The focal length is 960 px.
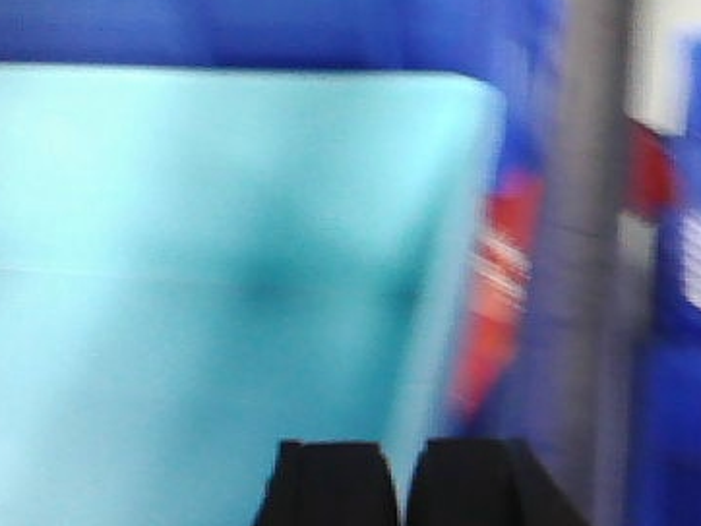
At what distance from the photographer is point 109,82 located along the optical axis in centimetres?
30.7

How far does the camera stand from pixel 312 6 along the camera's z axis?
282 millimetres

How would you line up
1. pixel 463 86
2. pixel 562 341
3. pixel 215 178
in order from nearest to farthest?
1. pixel 463 86
2. pixel 215 178
3. pixel 562 341

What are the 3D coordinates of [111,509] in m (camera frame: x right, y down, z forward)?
(-0.076, 0.079, 0.313)

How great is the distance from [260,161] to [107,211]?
0.07 m

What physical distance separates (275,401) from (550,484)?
23.2cm

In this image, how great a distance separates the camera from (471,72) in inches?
11.38

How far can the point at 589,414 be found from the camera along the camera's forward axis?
0.36 meters

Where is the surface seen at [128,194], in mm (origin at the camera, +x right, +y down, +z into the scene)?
(-78, -24, 341)

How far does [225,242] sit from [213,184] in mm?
28

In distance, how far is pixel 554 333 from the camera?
1.243 ft

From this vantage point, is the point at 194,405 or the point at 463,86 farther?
the point at 194,405

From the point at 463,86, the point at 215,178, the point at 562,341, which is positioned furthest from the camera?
the point at 562,341

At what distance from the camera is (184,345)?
348 mm

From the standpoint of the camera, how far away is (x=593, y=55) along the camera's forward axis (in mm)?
480

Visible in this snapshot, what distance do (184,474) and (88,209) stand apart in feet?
0.34

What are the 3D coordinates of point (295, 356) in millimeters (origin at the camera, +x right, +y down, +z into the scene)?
(-19, 33, 337)

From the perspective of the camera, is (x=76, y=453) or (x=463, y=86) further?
(x=76, y=453)

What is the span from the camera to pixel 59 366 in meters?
0.35

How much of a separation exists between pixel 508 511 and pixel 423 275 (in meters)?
0.24

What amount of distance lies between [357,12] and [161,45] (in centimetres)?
6.5

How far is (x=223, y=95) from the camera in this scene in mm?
301

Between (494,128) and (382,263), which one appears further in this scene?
(382,263)
